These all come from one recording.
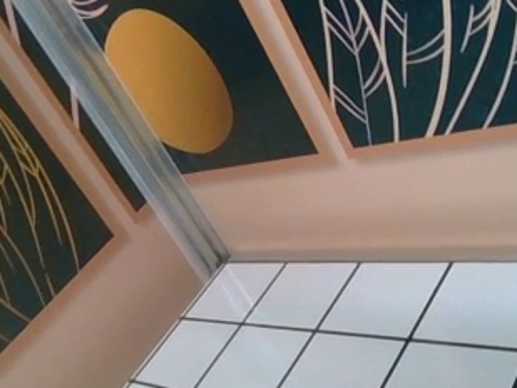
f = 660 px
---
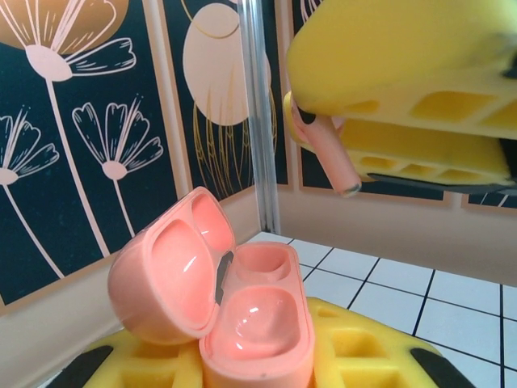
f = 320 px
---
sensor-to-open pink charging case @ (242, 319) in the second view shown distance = 2.7 in
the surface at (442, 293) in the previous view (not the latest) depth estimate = 23.8 in
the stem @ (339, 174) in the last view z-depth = 2.6 in
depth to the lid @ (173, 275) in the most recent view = 2.6 in
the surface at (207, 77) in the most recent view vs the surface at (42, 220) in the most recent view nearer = the surface at (42, 220) in the most recent view
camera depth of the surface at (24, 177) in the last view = 16.5 in
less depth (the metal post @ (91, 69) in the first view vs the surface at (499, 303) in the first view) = the surface at (499, 303) in the first view
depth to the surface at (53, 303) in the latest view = 18.3 in
